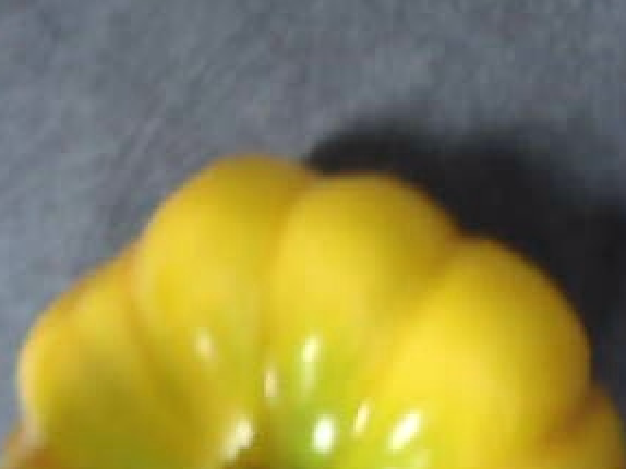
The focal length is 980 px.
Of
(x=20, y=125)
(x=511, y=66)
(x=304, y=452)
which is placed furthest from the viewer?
(x=20, y=125)

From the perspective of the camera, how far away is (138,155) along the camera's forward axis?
163mm

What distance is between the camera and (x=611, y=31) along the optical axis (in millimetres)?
142

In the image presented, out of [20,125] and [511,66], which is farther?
[20,125]

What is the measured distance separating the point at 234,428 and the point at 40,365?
2.8 cm

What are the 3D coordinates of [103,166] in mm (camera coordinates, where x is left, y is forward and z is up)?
(35, 165, 11)

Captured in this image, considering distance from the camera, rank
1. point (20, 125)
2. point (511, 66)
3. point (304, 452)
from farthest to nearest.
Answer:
1. point (20, 125)
2. point (511, 66)
3. point (304, 452)

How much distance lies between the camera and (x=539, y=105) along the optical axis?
0.146 m

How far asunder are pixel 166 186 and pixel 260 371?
0.061m

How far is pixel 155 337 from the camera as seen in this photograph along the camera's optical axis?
0.115 m

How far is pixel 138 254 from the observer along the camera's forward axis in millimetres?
123

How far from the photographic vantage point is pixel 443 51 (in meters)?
0.149

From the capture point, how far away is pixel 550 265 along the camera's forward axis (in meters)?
0.148

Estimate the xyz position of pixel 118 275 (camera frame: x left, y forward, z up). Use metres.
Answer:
(0.024, 0.124, -0.005)

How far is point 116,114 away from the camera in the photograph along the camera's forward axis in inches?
6.44

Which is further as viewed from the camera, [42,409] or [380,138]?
[380,138]

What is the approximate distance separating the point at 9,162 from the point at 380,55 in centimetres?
6.7

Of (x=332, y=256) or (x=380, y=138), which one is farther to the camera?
(x=380, y=138)

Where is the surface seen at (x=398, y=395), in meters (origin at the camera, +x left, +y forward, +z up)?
(-0.009, 0.105, -0.017)

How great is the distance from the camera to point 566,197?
14.6 cm

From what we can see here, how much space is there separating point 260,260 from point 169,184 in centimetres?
5.5

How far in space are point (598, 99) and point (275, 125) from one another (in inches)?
1.94
